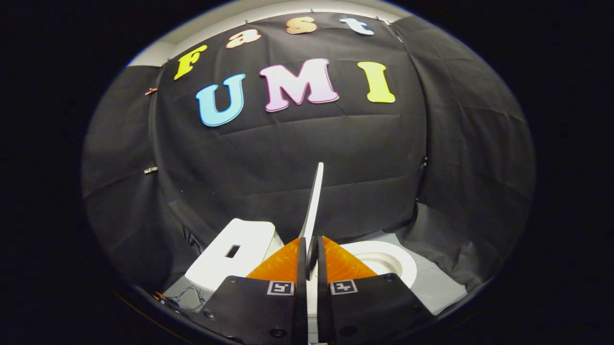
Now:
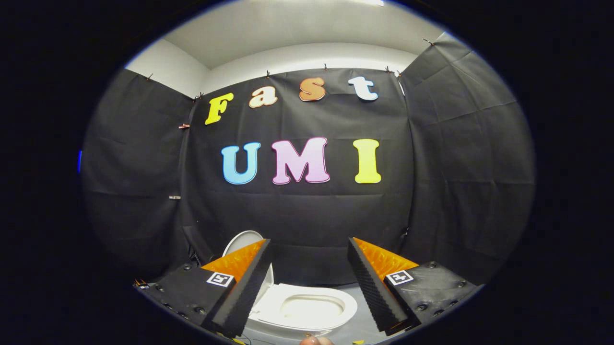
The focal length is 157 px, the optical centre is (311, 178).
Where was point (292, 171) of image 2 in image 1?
[290, 93]
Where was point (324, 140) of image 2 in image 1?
[325, 60]
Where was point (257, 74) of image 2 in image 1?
[234, 26]
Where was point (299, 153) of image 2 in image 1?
[296, 74]
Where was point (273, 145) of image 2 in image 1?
[262, 72]
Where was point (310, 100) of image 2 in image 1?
[300, 32]
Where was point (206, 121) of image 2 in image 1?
[176, 76]
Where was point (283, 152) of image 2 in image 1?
[276, 76]
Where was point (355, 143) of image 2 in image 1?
[359, 64]
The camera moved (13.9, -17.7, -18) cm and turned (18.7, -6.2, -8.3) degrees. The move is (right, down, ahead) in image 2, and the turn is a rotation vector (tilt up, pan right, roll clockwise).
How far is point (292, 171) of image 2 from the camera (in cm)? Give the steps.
Same point in image 1: (290, 93)
Lens distortion: too large to triangulate
Depth ≈ 93.2 cm
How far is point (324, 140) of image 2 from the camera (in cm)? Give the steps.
Same point in image 1: (325, 60)
Lens distortion: too large to triangulate
Depth ≈ 92.2 cm
